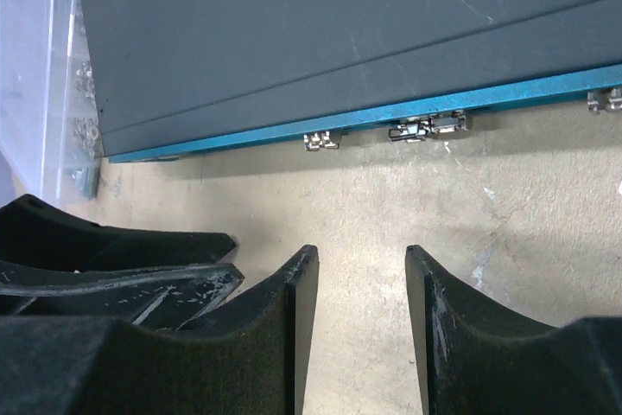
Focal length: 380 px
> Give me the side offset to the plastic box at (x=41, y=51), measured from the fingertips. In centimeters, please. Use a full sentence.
The side-to-side move that centers the gripper on the plastic box at (x=41, y=51) is 25.2 centimeters left.
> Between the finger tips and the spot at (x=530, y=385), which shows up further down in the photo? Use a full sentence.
In the photo, the spot at (x=530, y=385) appears further down.
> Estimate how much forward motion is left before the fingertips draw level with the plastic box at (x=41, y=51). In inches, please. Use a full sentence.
The along-axis distance from the fingertips to the plastic box at (x=41, y=51) works out to 8.3 inches.
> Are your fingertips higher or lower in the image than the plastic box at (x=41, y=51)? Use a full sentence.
The fingertips are lower in the image.
